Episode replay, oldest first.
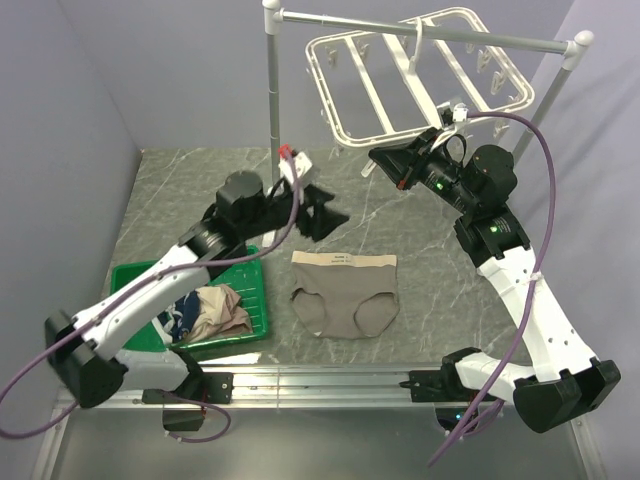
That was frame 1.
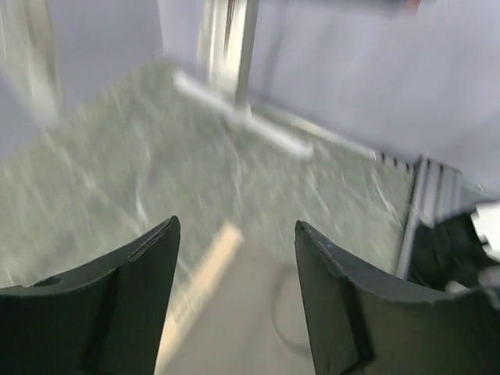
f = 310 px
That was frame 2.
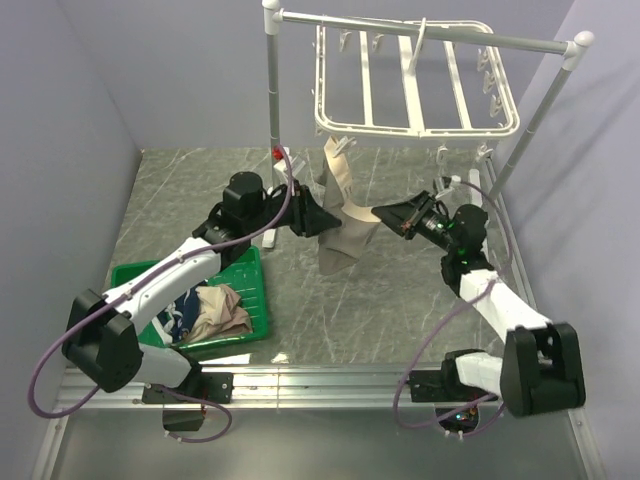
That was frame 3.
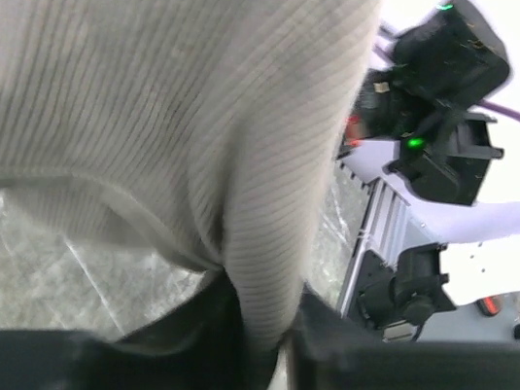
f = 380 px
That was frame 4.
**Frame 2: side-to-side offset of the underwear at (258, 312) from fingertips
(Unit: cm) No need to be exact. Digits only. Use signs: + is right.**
2

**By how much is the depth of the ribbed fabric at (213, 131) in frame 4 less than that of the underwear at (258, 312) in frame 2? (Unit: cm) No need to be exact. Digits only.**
37

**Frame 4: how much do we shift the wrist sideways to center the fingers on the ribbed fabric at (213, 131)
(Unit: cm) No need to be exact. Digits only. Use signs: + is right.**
-1

